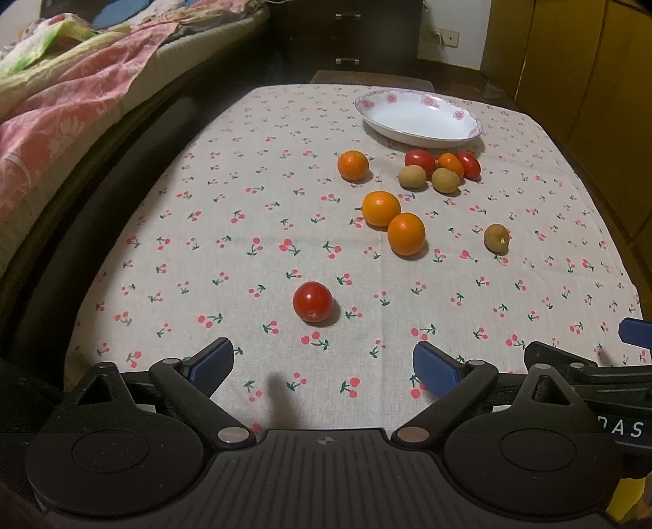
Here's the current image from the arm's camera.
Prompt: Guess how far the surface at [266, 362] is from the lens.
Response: about 8.1 inches

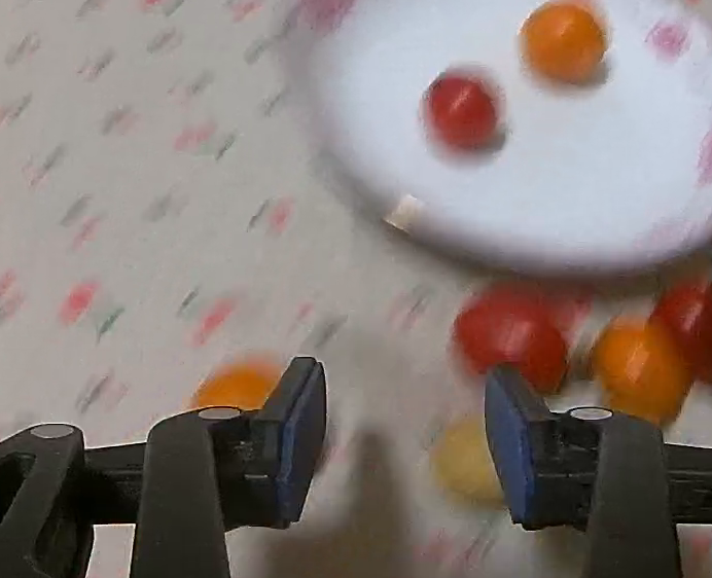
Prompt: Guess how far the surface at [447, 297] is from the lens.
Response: about 9.9 inches

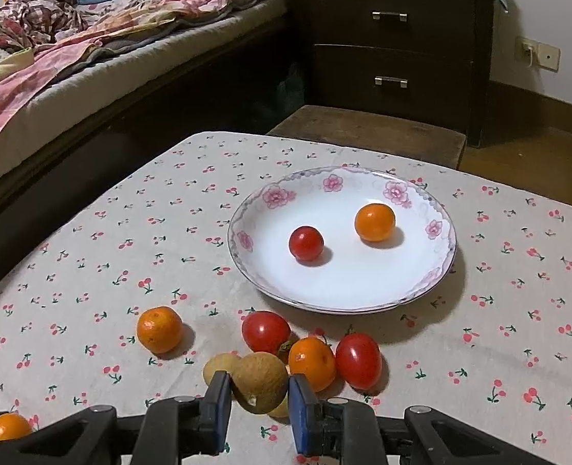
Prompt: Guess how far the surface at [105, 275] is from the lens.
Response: about 13.3 inches

